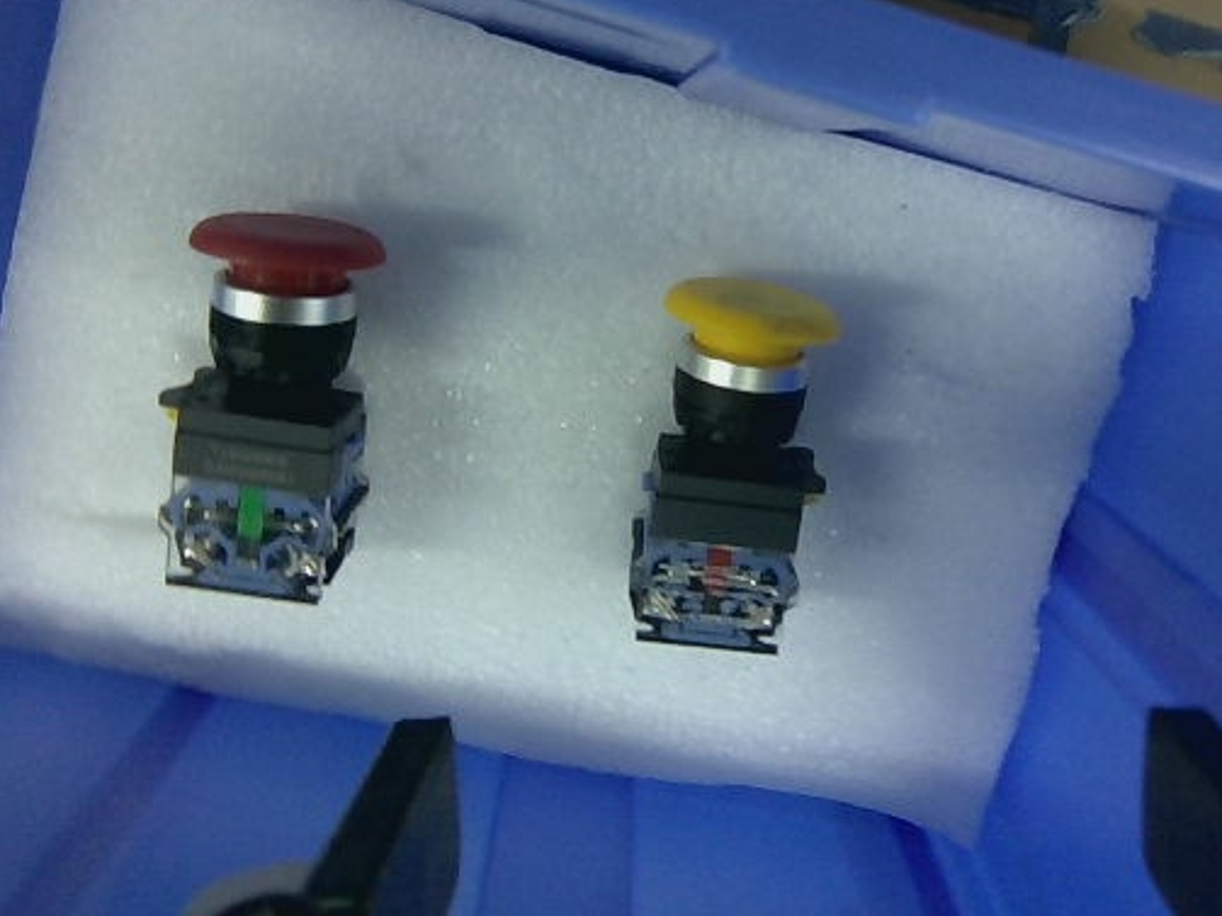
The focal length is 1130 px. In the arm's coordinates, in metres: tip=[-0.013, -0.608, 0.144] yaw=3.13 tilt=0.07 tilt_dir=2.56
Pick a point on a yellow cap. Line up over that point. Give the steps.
Yellow cap: at (749, 321)
Spot straight below the gripper: (741, 542)
Offset right in the picture ≈ 0.002 m
Offset up in the picture ≈ 0.048 m
Picture right, in the arm's axes = (cos(yaw), sin(yaw)) = (cos(3.13), sin(3.13)) = (-1.000, 0.012)
Picture up, in the arm's axes = (-sin(yaw), cos(yaw)) = (-0.012, -1.000)
Move = offset right · picture right + offset up · picture up = 0.002 · (-1.000, 0.012) + 0.048 · (-0.012, -1.000) = (-0.003, -0.048) m
Goal = tip + move = (-0.013, -0.608) + (-0.003, -0.048) = (-0.016, -0.656) m
Length of the move = √((-0.003)² + (-0.048)²) = 0.048 m
Lined up before moving (within 0.02 m)? 0.048 ≥ 0.02, so no
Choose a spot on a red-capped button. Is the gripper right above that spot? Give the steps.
Red-capped button: at (278, 253)
Spot straight below the gripper: (741, 542)
Offset right in the picture ≈ -0.093 m
Offset up in the picture ≈ 0.065 m
Picture right, in the arm's axes = (cos(yaw), sin(yaw)) = (cos(3.13), sin(3.13)) = (-1.000, 0.012)
Picture up, in the arm's axes = (-sin(yaw), cos(yaw)) = (-0.012, -1.000)
Move = offset right · picture right + offset up · picture up = -0.093 · (-1.000, 0.012) + 0.065 · (-0.012, -1.000) = (0.092, -0.066) m
Goal = tip + move = (-0.013, -0.608) + (0.092, -0.066) = (0.079, -0.674) m
Length of the move = √(0.092² + (-0.066)²) = 0.113 m
Lined up (within 0.02 m)? 0.113 ≥ 0.02, so no
